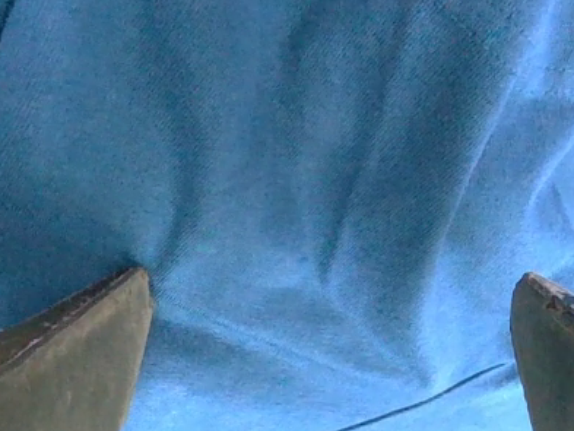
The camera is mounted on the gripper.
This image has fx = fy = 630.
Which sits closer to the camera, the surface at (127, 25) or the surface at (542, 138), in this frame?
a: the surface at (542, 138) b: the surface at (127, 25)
b: the surface at (127, 25)
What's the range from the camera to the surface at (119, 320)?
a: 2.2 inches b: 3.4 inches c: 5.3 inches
c: 5.3 inches
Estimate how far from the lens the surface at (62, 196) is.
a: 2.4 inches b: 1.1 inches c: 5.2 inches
c: 5.2 inches
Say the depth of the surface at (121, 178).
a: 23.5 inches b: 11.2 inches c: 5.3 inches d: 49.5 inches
c: 5.3 inches
